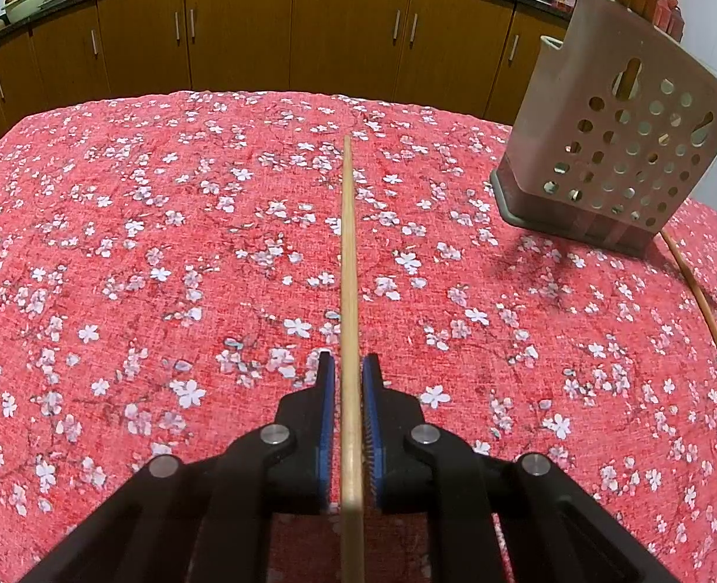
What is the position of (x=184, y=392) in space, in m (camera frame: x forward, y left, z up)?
(0.116, 0.062, -0.037)

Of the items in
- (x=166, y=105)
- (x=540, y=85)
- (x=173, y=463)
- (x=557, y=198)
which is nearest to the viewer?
(x=173, y=463)

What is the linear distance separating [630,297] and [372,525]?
194mm

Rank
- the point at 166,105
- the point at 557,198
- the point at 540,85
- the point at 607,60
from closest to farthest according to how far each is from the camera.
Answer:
1. the point at 607,60
2. the point at 540,85
3. the point at 557,198
4. the point at 166,105

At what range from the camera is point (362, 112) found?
258mm

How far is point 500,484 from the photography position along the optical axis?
2.60 inches

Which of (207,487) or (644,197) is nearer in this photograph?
(207,487)

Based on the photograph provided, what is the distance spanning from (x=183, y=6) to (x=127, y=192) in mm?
1180

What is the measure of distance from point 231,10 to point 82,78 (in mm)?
697

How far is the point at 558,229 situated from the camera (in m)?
0.20

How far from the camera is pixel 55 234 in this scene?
150 mm

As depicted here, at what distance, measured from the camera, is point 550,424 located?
125 mm

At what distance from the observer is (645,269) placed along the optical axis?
196mm

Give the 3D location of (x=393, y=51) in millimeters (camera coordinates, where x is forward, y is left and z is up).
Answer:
(1033, -126, 817)

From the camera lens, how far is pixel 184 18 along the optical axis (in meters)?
0.85

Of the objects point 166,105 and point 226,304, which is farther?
point 166,105

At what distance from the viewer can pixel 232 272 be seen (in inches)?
5.96

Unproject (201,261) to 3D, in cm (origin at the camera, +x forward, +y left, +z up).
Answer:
(15.3, 7.1, 1.4)

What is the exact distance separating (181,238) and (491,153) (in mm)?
222

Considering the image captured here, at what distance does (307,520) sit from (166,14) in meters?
1.40

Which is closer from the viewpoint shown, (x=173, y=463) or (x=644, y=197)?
(x=173, y=463)

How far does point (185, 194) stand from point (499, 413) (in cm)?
18.9

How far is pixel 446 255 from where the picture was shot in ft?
0.57
